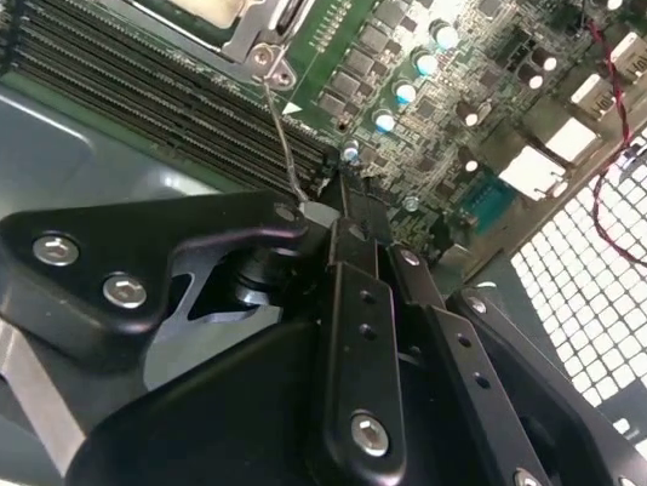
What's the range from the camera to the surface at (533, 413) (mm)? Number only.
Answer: 97
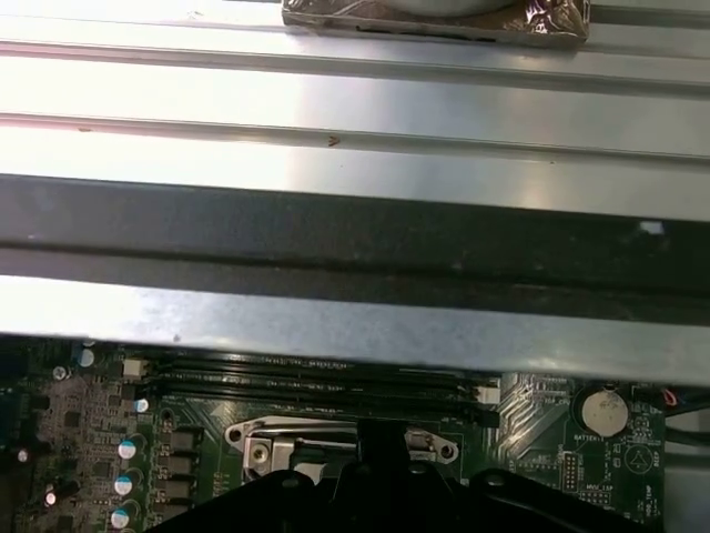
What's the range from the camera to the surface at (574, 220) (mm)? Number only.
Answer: 49
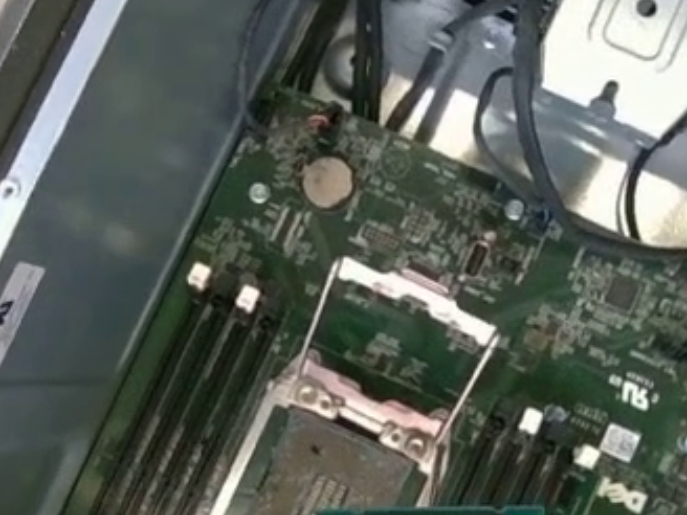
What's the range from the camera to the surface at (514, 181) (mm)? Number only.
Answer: 327
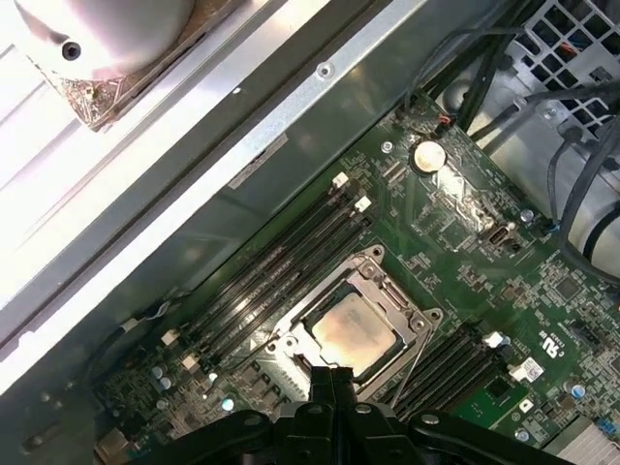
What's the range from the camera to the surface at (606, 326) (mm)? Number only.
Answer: 243
